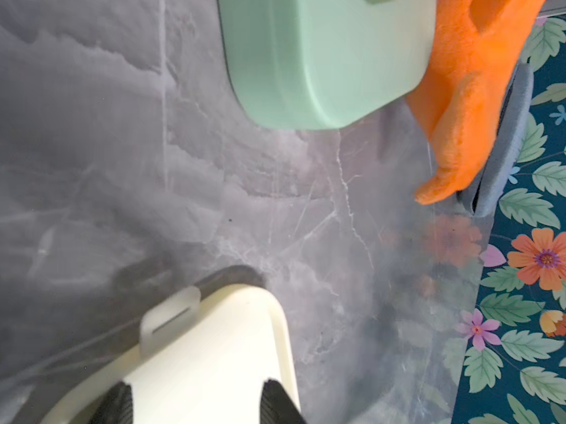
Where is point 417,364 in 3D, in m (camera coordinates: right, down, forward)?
(0.126, 0.141, 0.377)

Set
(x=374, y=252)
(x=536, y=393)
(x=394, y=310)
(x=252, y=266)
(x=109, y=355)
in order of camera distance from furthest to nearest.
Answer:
(x=536, y=393) → (x=394, y=310) → (x=374, y=252) → (x=252, y=266) → (x=109, y=355)

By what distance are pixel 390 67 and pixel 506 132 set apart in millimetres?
312

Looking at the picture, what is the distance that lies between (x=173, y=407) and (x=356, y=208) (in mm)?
138

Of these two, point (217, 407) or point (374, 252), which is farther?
point (374, 252)

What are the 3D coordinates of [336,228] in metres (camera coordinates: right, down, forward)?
(0.025, 0.008, 0.187)

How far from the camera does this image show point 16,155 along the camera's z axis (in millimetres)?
61

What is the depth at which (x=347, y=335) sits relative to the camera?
0.22 m

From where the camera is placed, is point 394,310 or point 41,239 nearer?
point 41,239

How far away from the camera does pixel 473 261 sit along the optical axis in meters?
0.55

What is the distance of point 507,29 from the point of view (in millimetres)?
164

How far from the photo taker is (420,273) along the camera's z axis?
33.7 cm

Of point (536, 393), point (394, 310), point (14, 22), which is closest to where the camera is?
point (14, 22)

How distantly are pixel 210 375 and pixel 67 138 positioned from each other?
90 millimetres

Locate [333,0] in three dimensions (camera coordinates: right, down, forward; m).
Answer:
(0.013, -0.057, 0.102)

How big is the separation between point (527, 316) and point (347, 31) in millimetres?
673

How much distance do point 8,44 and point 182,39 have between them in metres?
0.04

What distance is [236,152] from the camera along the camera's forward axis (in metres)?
0.12

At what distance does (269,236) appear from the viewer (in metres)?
0.14

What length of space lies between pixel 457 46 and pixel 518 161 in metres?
0.58

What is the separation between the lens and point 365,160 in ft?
0.67

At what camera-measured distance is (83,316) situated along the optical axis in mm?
79
